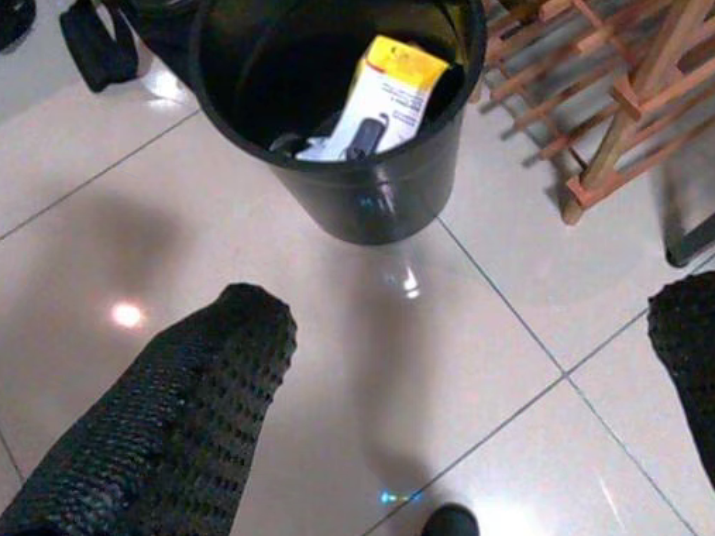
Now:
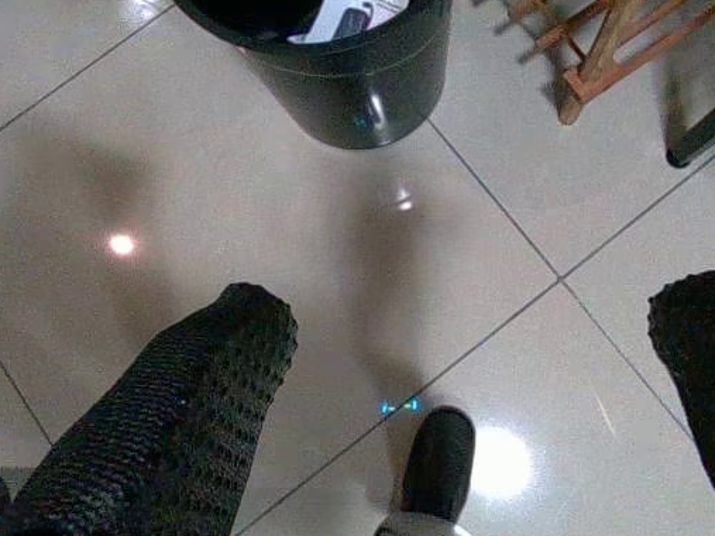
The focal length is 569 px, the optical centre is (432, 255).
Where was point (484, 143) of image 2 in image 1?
[491, 240]
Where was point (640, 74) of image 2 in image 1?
[639, 181]
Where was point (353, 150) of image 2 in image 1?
[365, 244]
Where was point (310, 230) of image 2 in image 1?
[321, 320]
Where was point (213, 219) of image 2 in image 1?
hidden
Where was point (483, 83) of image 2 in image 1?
[490, 184]
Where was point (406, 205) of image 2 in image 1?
[414, 296]
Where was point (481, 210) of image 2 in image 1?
[487, 305]
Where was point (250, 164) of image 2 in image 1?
[266, 255]
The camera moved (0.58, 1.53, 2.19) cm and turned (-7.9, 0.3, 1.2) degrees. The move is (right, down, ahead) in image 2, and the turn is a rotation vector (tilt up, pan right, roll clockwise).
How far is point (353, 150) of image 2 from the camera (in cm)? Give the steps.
In image 1: (365, 244)
Lens distortion: small
Corrected for the turn = (365, 244) rotated by (7.9, -0.3, -1.2) degrees = (360, 166)
Disparity in y = 166 - 150 = 16 px
Pixels from centre = 166 - 255 = -89 px
Depth = (focal length * move down - pixels from centre * move ahead) / disparity = (569 * 1.53 - (-89) * 2.19) / 16 = (870.57 - (-194.91)) / 16 = 1065.48 / 16 = 66.6 cm
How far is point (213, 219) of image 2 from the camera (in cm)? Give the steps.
In image 1: hidden, so can't triangulate
Depth ~ 66.3 cm
